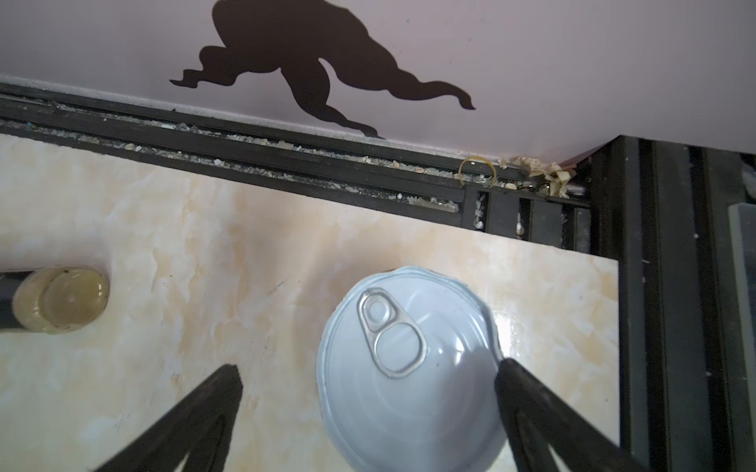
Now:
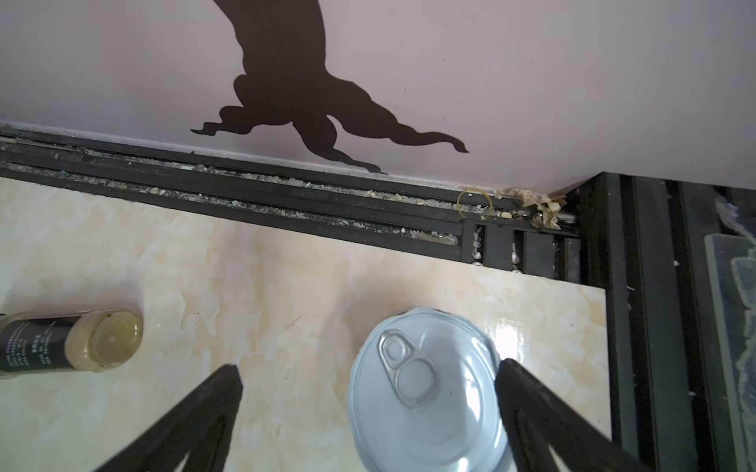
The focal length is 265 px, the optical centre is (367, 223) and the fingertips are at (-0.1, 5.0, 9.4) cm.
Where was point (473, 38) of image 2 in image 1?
out of view
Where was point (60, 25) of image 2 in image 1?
out of view
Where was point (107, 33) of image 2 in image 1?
out of view
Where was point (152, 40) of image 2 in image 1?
out of view
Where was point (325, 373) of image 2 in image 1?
[309, 343]
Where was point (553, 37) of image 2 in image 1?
out of view
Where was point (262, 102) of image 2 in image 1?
[247, 40]
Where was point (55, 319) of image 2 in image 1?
[7, 273]
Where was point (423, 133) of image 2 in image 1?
[425, 83]
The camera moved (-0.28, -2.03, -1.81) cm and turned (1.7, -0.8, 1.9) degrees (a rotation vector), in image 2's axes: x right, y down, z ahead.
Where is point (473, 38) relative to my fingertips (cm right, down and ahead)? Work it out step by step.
In image 1: out of view, so can't triangulate
Depth by eye ≈ 12.5 cm
Right of the camera ≈ 5.0 cm
Down from the camera ≈ -8.2 cm
Offset = (right, down, depth) - fingertips = (5.0, -8.2, 12.5) - (-0.1, 5.0, 9.4) = (5.1, -13.2, 3.1) cm
Would closing now pinch that exact spot? no
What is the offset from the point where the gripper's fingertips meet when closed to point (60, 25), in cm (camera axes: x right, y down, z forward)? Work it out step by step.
In image 1: out of view, so can't triangulate
Depth by eye ≈ 16.5 cm
Right of the camera ≈ -19.2 cm
Down from the camera ≈ -11.6 cm
Offset = (right, down, depth) - fingertips = (-19.2, -11.6, 16.5) - (-0.1, 5.0, 9.4) = (-19.1, -16.6, 7.1) cm
Would closing now pinch that exact spot? no
